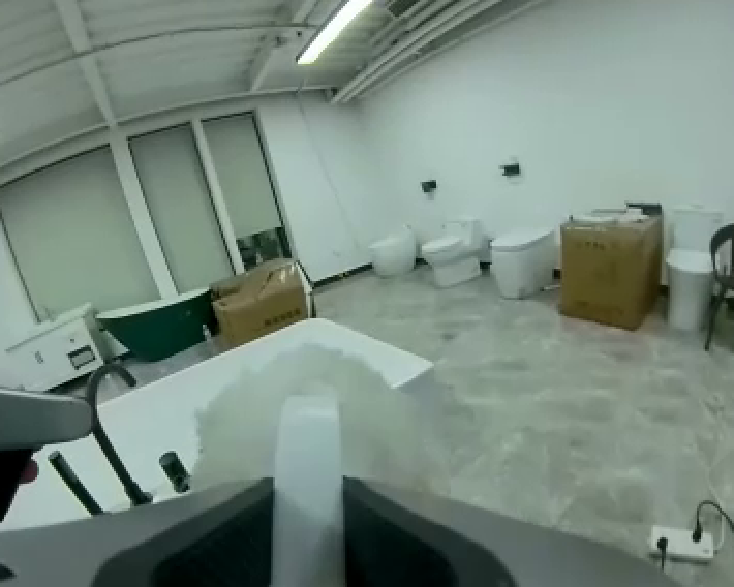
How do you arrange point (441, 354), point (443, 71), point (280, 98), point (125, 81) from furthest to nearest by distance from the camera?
1. point (280, 98)
2. point (443, 71)
3. point (125, 81)
4. point (441, 354)

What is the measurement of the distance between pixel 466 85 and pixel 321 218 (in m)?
2.457

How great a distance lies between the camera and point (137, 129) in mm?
2988

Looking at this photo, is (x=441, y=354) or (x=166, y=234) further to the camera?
(x=166, y=234)

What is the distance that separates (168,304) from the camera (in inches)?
108.58

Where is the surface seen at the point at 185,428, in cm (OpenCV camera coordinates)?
(-73.5, 55.2, 105.9)

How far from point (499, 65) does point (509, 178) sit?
1.124 m

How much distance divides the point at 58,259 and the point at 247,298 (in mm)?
2625

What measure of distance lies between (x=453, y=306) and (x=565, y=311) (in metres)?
0.911

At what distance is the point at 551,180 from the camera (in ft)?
9.054

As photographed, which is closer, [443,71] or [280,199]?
[443,71]

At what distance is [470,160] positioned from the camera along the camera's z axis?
11.116 ft

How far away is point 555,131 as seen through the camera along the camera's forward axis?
255.3 cm

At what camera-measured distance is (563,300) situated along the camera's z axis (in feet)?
7.148

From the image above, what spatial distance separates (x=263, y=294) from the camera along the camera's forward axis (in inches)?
100.82

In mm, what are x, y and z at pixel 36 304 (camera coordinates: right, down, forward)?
(-3894, 26, 2474)

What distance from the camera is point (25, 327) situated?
2.351 meters
